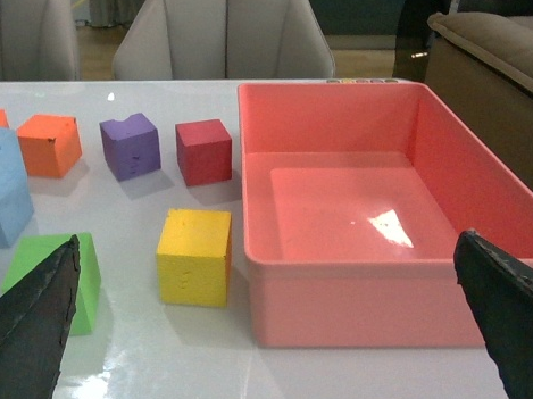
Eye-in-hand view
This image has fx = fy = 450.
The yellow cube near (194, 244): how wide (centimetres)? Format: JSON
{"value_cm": 6.3}
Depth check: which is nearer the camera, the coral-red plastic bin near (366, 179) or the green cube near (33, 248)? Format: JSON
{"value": "green cube"}
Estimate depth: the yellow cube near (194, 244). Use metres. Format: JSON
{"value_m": 0.390}
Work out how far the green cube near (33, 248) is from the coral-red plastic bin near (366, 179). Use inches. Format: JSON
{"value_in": 15.9}
